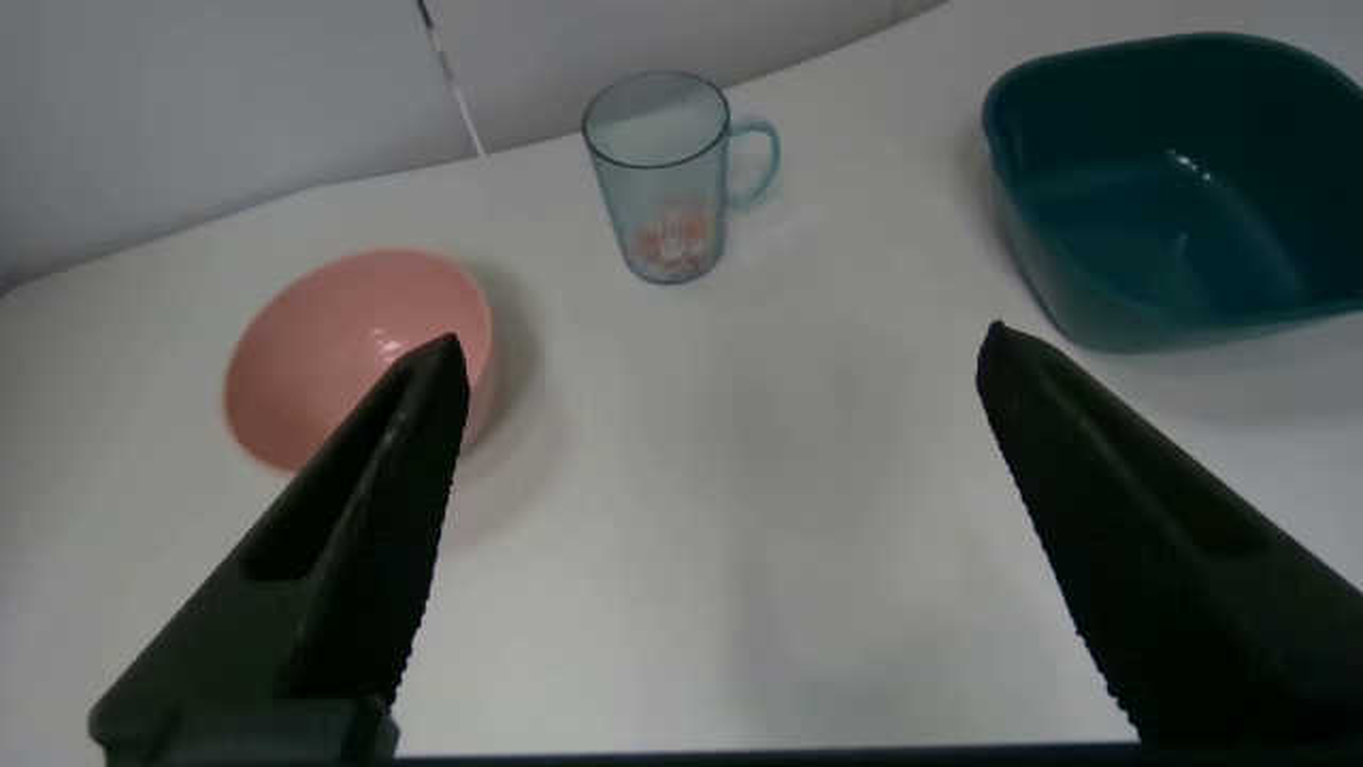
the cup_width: 3.9 inches
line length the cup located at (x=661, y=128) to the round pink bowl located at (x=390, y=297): 7.8 inches
